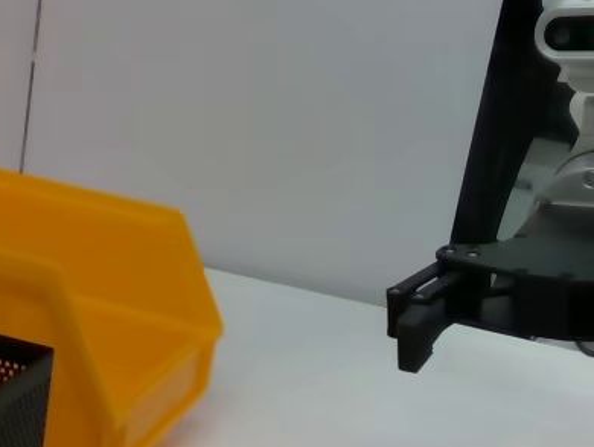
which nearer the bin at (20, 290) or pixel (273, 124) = the bin at (20, 290)
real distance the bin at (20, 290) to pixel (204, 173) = 455 mm
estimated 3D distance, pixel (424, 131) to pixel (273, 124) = 130 mm
